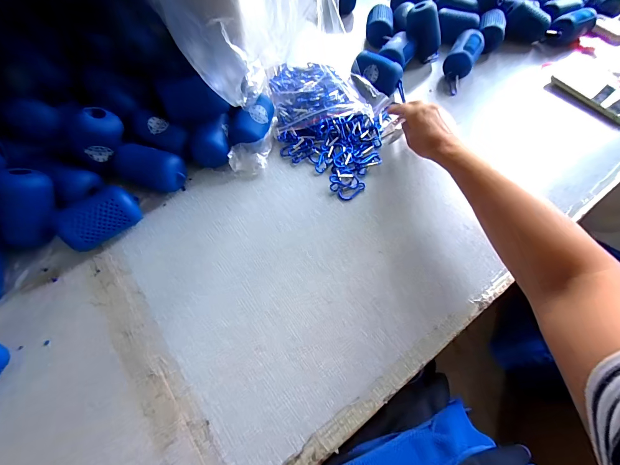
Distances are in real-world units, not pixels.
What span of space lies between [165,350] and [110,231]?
0.165 metres

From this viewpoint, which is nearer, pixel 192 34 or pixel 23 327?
pixel 23 327

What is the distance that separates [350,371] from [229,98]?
15.07 inches

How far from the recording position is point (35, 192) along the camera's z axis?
1.162 ft

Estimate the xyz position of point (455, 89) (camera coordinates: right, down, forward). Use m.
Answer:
(0.278, -0.273, 0.580)

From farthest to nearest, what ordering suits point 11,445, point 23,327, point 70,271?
point 70,271, point 23,327, point 11,445

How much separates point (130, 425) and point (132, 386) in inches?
1.38

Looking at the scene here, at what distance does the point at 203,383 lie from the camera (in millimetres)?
318

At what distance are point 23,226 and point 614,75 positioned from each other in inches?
41.87

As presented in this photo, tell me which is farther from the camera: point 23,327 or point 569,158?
point 569,158

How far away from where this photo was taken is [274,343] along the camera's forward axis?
340 millimetres

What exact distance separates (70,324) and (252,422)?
9.32 inches

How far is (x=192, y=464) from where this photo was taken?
285mm

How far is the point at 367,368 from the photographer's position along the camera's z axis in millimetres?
328

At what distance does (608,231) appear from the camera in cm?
96.3

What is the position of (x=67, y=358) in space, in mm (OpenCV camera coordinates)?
(-263, 136, 329)

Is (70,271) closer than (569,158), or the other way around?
(70,271)

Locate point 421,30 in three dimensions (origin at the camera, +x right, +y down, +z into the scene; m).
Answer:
(0.217, -0.391, 0.590)

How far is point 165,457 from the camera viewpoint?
28.6 cm

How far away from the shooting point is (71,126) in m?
0.382

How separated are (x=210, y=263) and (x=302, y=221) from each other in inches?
5.23

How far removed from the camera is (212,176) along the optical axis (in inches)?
18.19

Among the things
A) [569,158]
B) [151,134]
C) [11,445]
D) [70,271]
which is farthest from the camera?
[569,158]
